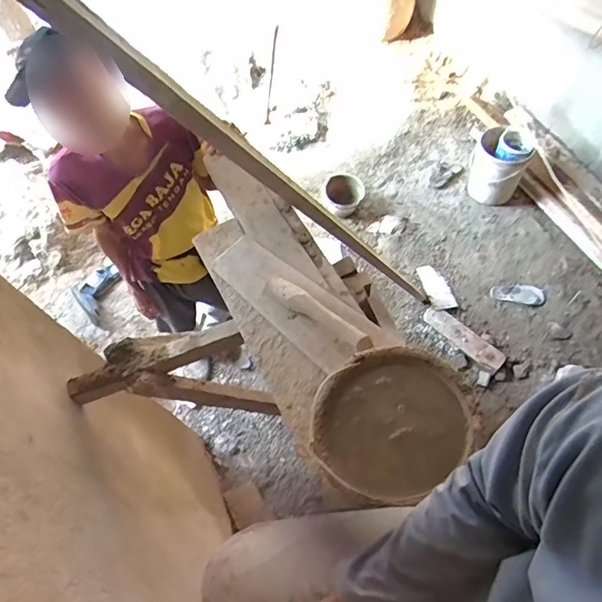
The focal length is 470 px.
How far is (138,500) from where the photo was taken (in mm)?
1213

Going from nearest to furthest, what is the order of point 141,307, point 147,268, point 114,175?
point 114,175 < point 147,268 < point 141,307

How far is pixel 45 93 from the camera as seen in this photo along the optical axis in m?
1.084

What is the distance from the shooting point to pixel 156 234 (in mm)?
1564

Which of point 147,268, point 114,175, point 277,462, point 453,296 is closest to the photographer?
point 114,175

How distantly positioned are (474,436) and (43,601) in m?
0.648

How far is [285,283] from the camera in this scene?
0.988 m

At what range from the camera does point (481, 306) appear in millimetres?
2787

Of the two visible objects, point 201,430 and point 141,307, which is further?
point 201,430

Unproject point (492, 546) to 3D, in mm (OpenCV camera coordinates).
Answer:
(184, 236, 453)

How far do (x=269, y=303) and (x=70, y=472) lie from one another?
49.8cm

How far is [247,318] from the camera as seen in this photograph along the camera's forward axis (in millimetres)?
1021

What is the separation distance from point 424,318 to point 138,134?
192.3 centimetres

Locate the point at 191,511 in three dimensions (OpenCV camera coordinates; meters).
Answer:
(-0.385, 0.741, 1.664)

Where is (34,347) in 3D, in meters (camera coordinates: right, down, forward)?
(-0.554, 0.097, 0.981)

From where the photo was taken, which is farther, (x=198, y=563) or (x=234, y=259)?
(x=198, y=563)

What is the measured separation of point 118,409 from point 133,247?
609 mm

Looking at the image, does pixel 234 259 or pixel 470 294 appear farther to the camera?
pixel 470 294

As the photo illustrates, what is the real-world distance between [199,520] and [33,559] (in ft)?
3.624

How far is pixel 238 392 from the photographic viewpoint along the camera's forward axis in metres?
1.246

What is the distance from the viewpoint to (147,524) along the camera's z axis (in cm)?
119.1

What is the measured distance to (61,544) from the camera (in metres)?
0.744

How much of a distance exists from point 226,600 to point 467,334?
2334 millimetres
